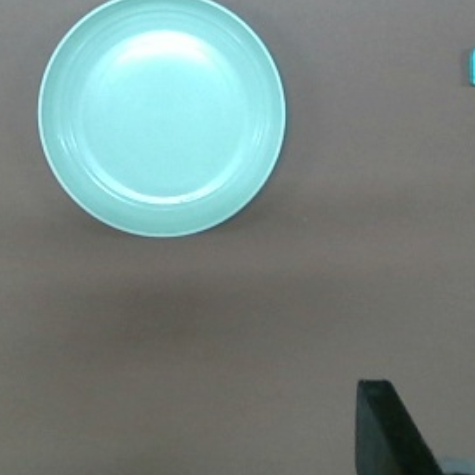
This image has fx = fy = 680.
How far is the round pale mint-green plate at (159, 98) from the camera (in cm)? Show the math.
Actual size ≈ 19.6 cm
Edge pixels: (39, 113), (284, 113)
Size in pixels = 284 - 39 = 245 px
Distance from the camera = focal length · actual size / size in pixels = 680 · 19.6 / 245 = 54.4 cm
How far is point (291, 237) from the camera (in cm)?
57.4
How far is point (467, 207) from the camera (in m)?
0.57
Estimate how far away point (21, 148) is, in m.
0.56
